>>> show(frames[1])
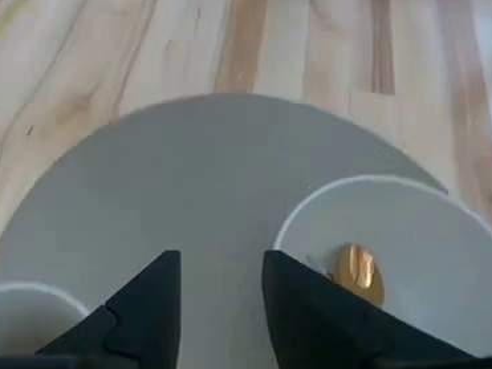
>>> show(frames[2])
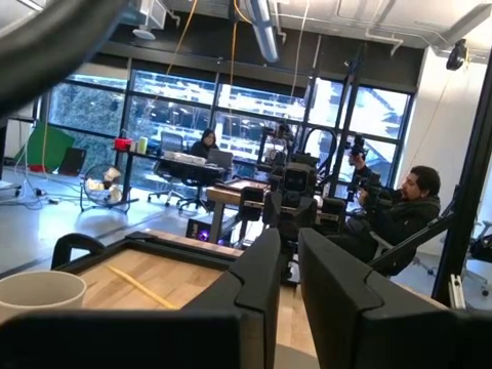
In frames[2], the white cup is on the left.
